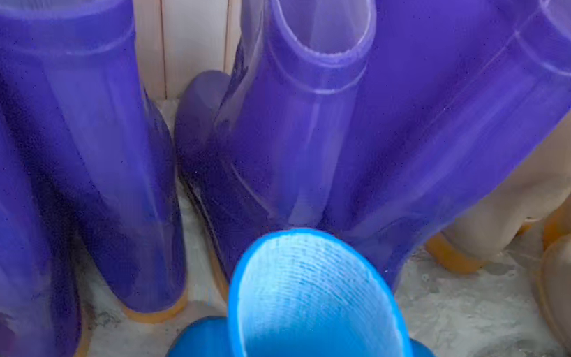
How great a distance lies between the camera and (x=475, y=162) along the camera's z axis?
22.7cm

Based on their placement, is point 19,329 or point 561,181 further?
point 561,181

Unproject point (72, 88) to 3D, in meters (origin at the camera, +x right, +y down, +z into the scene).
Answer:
(-0.069, -0.026, 0.159)

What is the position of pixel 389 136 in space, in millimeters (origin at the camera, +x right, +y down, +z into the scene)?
(58, -19, 268)

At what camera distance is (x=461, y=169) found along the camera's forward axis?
0.233m

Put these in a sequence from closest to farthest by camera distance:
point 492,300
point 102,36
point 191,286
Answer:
point 102,36, point 191,286, point 492,300

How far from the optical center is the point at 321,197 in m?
0.241

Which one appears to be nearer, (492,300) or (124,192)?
(124,192)

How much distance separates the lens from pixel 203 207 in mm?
382

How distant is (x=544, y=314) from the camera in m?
0.409

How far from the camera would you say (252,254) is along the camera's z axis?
0.131 metres

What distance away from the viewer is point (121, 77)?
16.4 cm

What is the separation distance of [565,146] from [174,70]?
0.367m

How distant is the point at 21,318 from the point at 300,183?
153mm

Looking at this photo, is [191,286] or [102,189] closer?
[102,189]

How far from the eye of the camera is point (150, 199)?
22.8 centimetres

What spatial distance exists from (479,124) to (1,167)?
18.7cm

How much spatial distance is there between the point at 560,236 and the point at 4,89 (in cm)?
45.7

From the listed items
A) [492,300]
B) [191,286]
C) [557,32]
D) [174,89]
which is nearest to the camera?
[557,32]

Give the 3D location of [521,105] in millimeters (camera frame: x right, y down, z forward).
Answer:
(97, -26, 200)

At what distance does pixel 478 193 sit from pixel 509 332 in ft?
0.710

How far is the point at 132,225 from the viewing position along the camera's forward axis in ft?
0.798

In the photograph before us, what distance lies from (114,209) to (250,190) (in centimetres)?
7.1
